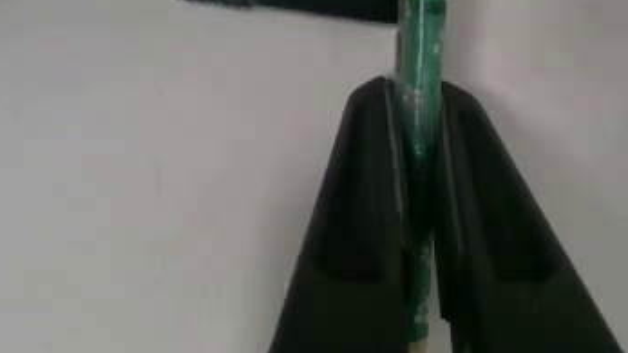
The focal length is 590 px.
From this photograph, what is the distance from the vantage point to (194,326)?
160mm

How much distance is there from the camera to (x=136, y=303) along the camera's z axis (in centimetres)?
16.0

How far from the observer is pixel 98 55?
0.449 feet

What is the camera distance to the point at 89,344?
6.48 inches

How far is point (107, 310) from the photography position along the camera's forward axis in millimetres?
162

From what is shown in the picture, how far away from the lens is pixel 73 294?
0.529 feet
